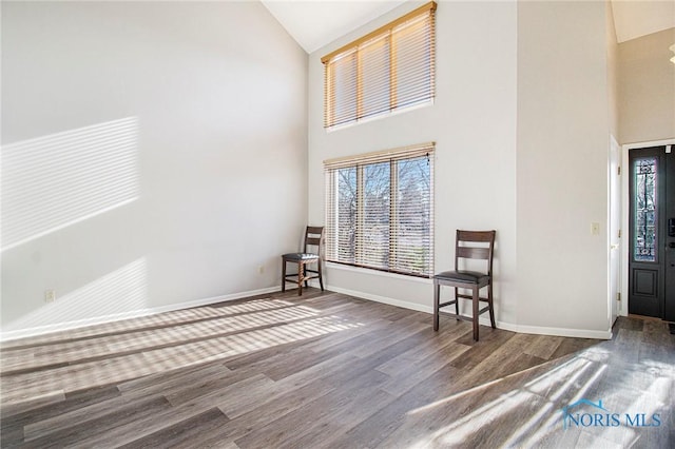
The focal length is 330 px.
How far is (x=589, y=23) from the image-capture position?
10.1 ft

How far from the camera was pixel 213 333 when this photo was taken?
3.35 meters

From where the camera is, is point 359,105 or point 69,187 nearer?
point 69,187

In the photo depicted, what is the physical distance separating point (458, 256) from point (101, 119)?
13.9 ft

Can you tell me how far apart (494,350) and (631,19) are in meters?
3.81

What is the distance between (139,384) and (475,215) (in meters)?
3.44

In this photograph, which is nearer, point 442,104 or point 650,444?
point 650,444

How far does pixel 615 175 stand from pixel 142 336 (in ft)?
17.2

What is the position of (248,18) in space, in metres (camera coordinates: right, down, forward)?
(-1.31, -3.02, 4.80)

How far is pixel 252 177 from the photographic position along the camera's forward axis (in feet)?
16.1

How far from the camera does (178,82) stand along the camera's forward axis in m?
4.18

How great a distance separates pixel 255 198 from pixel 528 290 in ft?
12.2

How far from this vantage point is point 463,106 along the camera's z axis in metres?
3.69

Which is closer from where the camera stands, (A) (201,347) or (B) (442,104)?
(A) (201,347)

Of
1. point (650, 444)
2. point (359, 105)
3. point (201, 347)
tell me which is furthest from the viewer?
point (359, 105)

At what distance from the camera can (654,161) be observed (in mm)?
3717

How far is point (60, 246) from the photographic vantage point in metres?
3.43

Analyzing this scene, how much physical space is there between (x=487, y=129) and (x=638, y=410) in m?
2.65

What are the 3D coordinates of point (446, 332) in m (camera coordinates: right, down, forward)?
(1.10, 1.09, 3.30)

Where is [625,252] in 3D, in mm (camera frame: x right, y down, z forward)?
(3388, 328, 3844)

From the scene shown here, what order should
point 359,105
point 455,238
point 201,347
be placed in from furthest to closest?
point 359,105, point 455,238, point 201,347

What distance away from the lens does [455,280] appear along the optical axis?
3.21 meters

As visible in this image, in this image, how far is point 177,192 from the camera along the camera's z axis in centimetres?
418
